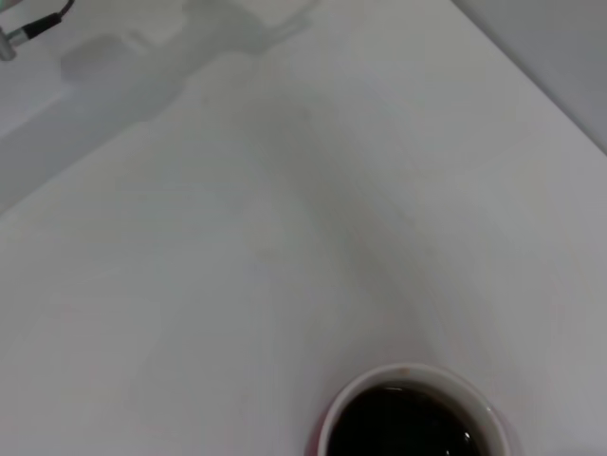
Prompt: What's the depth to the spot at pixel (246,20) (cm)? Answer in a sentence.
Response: Seen from the camera, the spot at pixel (246,20) lies at a depth of 48.0 cm.

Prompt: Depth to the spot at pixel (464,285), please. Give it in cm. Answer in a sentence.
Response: In camera coordinates, the spot at pixel (464,285) has a depth of 36.1 cm.

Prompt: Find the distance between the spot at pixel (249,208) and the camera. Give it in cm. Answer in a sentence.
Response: The z-distance from the camera to the spot at pixel (249,208) is 38.8 cm.

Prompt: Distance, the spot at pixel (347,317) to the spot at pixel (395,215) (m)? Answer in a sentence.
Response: The distance separating the spot at pixel (347,317) and the spot at pixel (395,215) is roughly 0.081 m.

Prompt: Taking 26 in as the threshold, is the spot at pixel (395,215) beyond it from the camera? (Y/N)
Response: N.

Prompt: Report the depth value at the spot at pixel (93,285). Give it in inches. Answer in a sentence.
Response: From the lens, the spot at pixel (93,285) is about 14.1 in away.

